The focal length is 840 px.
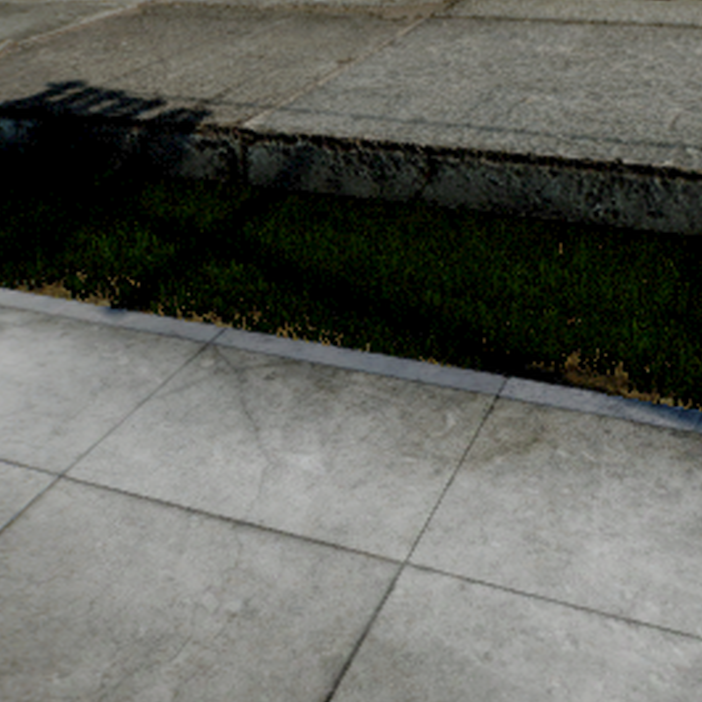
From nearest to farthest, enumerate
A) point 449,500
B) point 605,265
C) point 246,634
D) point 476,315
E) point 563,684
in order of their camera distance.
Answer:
point 563,684 < point 246,634 < point 449,500 < point 476,315 < point 605,265

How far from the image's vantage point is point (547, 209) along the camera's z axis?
6.52 meters

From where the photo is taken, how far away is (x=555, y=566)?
3514 millimetres

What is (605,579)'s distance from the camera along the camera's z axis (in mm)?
3415

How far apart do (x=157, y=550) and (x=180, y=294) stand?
2455 millimetres

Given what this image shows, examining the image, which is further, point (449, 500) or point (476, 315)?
point (476, 315)

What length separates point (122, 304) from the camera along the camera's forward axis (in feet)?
20.4

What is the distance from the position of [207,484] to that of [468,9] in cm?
862

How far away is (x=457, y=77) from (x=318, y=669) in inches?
254

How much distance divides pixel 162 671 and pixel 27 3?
12139 millimetres

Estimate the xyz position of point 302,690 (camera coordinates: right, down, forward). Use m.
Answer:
(-0.17, 1.29, 3.15)

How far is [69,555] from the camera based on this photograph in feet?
12.9

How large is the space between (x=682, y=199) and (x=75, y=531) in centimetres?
460

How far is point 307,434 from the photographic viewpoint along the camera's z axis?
4509mm

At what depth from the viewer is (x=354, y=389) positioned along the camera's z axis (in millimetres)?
4821

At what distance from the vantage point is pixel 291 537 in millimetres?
3859

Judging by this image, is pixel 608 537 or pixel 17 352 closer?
pixel 608 537

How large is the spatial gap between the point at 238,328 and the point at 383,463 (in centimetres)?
186

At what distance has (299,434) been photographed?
178 inches

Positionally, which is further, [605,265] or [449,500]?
[605,265]

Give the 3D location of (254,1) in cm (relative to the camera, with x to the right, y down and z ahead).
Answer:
(-123, -476, 1224)

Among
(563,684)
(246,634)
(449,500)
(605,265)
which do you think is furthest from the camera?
(605,265)

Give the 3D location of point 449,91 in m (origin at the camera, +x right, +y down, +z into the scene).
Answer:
(0.96, -2.36, 7.92)
